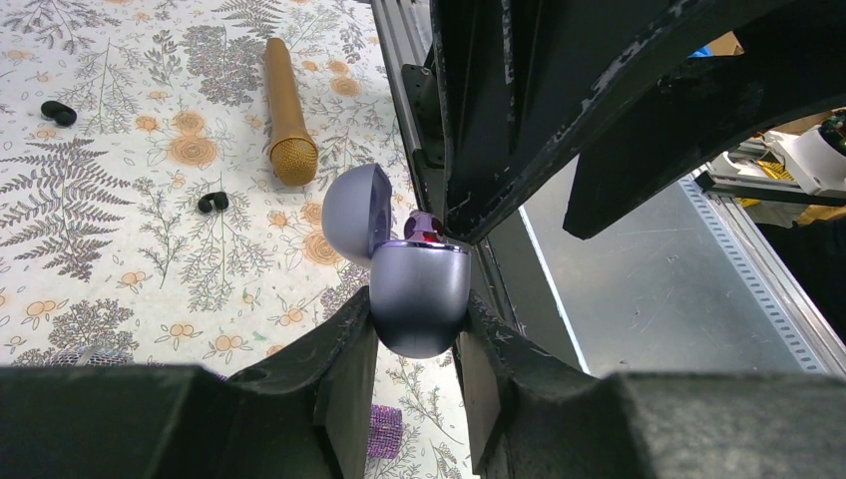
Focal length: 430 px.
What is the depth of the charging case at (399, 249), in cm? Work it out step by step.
Actual span: about 5.3 cm
Edges: (355, 167), (450, 344)
Apparent span = sqrt((450 - 355)^2 + (344 - 167)^2) = 201 px
Depth = focal length * actual span / apparent span = 430 * 5.3 / 201 = 11.3 cm
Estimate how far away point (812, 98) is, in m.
0.136
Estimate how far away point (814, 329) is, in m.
0.599
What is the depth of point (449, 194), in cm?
13.5
